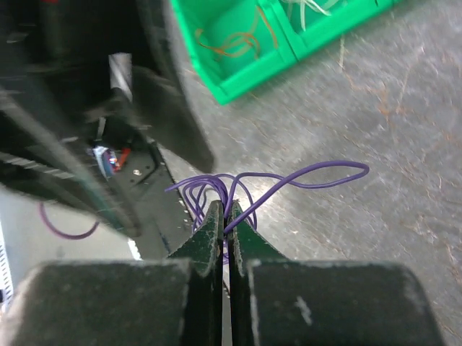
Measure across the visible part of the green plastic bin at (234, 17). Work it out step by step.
Real size ≈ 12.0 cm
Edges: (190, 55), (276, 16)
Size in the image = √((276 − 190)² + (55 − 16)²) = 94 px
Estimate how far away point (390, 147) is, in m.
0.33
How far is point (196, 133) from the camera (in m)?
0.17
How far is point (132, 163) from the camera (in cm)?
49.4
